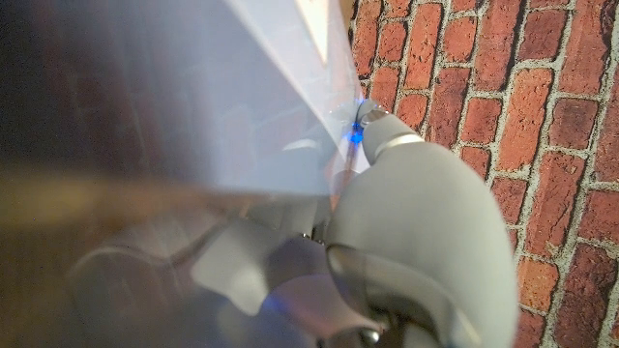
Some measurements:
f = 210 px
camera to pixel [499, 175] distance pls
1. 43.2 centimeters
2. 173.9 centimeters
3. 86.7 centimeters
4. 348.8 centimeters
1
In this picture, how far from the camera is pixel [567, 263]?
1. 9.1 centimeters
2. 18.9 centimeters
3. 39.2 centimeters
3
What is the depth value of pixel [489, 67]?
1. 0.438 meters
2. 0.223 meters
1
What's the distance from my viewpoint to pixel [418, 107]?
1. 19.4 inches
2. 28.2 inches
1
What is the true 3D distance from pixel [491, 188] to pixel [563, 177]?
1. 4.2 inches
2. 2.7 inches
1
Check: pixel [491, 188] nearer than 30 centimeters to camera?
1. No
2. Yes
1
